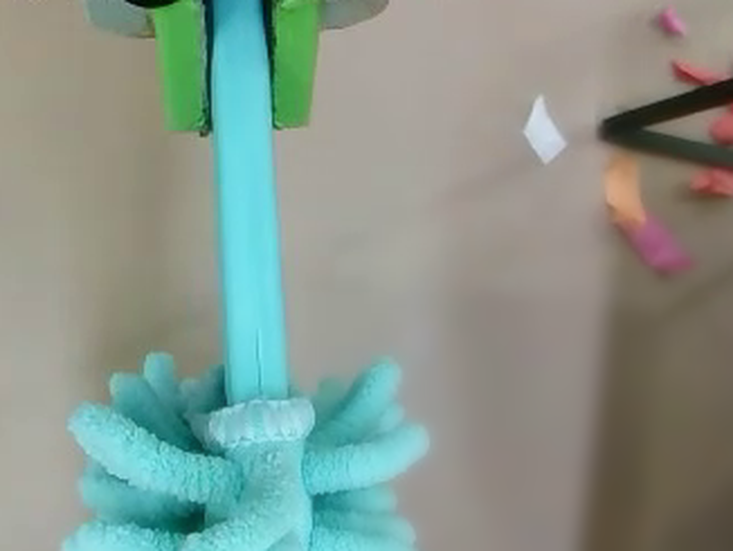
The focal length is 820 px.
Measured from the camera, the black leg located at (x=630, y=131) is 401 millimetres away.
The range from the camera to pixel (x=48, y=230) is 351 millimetres.
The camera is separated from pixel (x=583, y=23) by 428 millimetres.
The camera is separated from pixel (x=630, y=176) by 434 millimetres.
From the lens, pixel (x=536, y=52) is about 419 millimetres away.
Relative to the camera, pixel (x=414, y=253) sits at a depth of 399 millimetres.
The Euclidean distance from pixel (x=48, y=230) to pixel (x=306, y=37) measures 263 millimetres.
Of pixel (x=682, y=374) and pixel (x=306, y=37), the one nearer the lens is pixel (x=306, y=37).
